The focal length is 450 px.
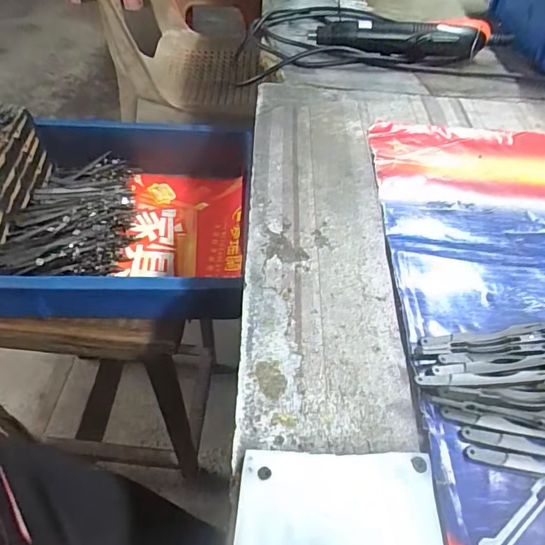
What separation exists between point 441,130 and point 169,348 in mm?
355

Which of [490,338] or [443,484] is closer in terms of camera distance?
[443,484]

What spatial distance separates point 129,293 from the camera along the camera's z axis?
1.378 ft

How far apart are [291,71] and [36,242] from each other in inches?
13.17

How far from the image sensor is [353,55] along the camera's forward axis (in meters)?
0.52

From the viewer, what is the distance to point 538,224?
36.1cm

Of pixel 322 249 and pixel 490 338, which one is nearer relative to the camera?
pixel 490 338

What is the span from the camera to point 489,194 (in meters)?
0.38

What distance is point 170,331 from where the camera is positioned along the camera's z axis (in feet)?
1.60

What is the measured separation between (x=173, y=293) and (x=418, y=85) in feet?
1.18

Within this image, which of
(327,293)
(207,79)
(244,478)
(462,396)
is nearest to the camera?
(244,478)

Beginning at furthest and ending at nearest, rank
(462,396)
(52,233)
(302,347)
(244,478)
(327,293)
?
(52,233) → (327,293) → (302,347) → (462,396) → (244,478)

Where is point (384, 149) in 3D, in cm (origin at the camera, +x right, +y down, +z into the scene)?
(10.3, -11.3, 41.4)

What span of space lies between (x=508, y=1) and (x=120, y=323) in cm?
68.2

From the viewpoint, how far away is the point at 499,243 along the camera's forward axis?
1.121 ft

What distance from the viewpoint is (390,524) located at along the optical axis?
7.99 inches

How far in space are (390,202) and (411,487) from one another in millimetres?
220

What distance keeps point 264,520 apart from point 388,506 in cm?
5.8

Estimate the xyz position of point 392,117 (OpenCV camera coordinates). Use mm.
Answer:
(122, -157, 457)

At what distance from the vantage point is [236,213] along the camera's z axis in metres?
0.59

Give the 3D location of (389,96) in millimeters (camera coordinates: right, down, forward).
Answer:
(126, -190, 486)

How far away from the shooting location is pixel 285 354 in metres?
0.27
